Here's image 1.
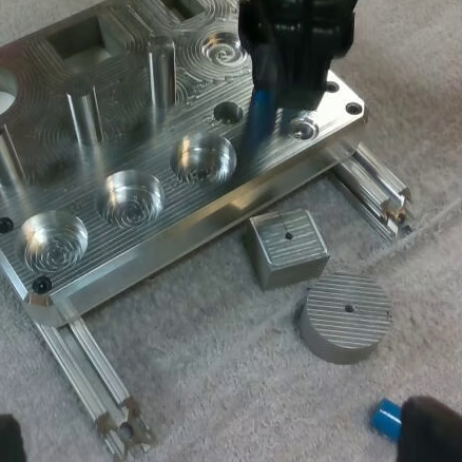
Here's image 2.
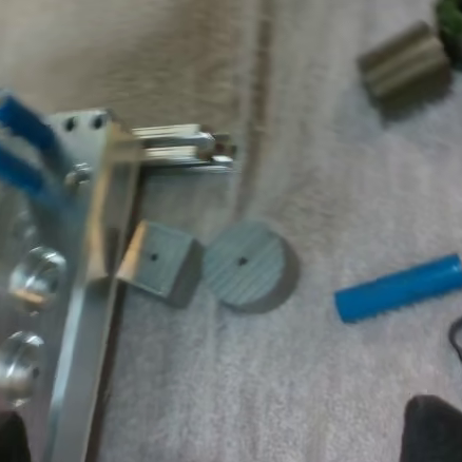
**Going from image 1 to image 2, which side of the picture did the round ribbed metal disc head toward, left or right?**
left

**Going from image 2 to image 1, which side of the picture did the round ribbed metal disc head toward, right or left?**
right

